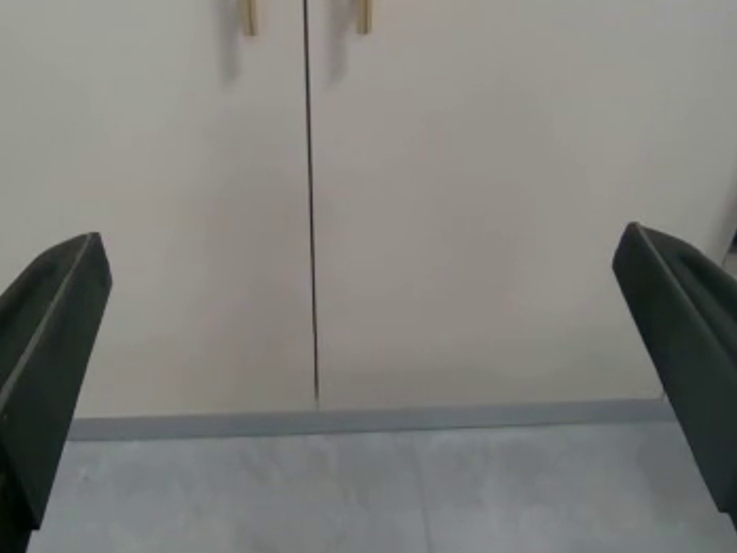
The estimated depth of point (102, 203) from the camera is 0.594 m.
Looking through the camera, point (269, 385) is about 0.769 m away.
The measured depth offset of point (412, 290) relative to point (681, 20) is 0.157 m.
